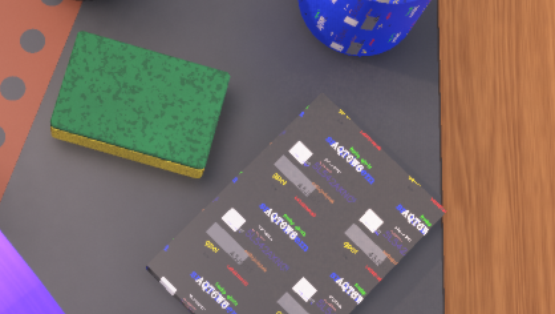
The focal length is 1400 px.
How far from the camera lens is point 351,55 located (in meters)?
0.986

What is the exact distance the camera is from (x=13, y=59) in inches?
37.69

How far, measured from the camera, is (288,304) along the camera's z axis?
930 mm

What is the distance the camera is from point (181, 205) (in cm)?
95.0

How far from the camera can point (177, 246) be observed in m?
0.928

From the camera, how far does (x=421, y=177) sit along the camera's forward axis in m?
0.978

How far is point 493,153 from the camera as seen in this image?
1703 mm

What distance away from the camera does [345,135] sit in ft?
3.159

